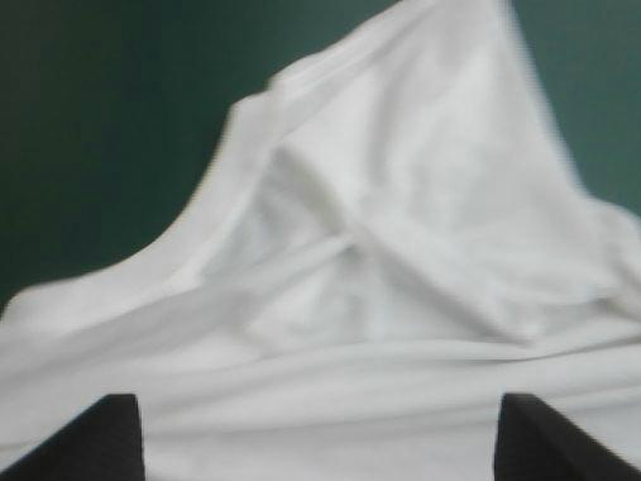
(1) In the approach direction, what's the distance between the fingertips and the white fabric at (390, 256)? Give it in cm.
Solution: 21.9cm
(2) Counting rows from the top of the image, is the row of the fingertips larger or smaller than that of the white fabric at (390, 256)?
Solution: larger
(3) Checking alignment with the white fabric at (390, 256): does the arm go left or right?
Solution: right
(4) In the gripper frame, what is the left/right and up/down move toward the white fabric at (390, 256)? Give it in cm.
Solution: right: 3.9cm; down: 4.0cm
